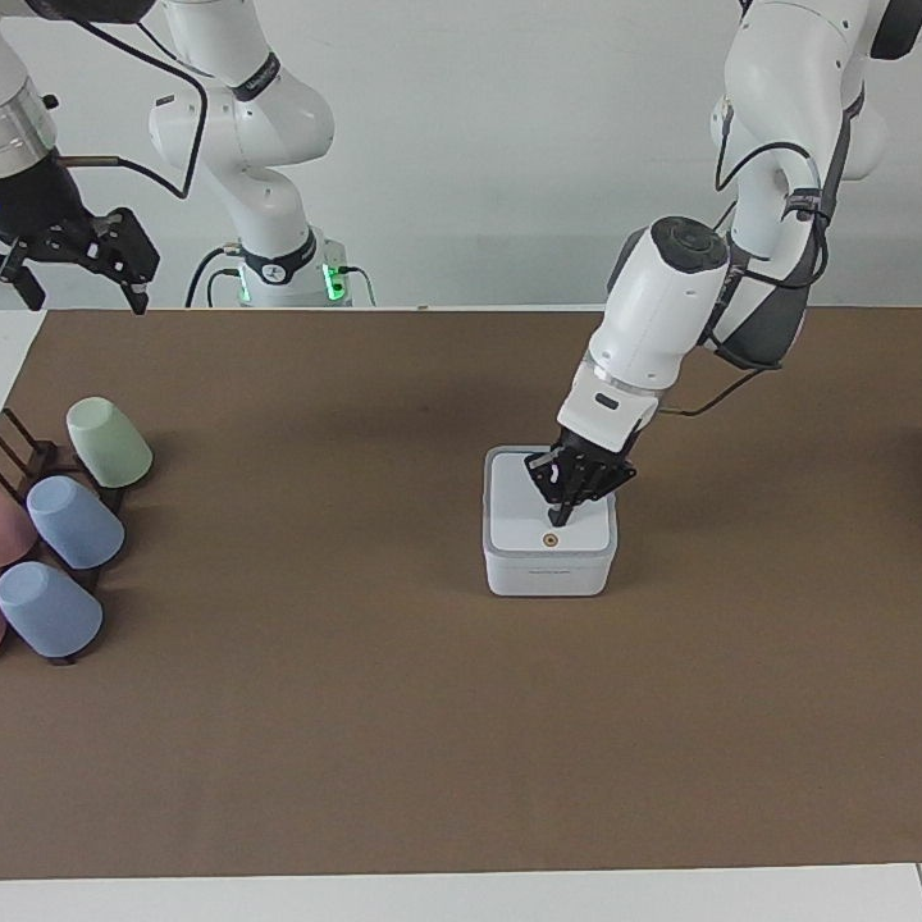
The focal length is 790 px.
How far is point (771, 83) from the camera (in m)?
0.727
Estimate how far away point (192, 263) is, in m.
1.428
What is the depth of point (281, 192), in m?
1.206
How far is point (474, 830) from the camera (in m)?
0.798
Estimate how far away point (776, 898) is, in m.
0.772
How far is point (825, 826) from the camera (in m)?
0.806
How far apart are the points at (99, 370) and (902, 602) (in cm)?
113.9
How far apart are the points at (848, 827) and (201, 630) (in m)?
0.740
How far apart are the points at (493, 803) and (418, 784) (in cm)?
8.2
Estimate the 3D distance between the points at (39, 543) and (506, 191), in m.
1.266
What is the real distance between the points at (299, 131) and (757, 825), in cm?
104.8
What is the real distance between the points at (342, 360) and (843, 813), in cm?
87.1
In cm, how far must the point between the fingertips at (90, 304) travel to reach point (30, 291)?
4.7
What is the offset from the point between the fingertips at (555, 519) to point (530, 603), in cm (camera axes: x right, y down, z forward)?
-2.7, 10.6, 6.1
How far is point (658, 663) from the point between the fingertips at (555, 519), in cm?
20.8
